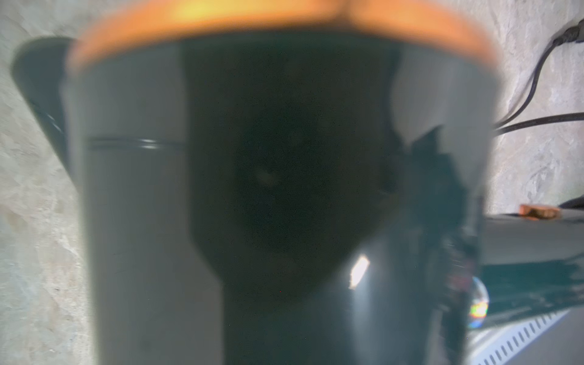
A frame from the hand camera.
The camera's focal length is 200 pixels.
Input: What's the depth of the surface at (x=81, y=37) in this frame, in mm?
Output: 205 mm.
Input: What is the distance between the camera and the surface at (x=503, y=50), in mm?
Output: 279 mm.
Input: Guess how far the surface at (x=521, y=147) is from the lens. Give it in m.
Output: 0.294 m.
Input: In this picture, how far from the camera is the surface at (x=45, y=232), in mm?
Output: 220 mm.
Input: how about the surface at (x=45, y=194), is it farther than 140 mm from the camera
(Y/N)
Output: Y.
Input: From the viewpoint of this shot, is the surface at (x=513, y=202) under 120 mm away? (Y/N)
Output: N.
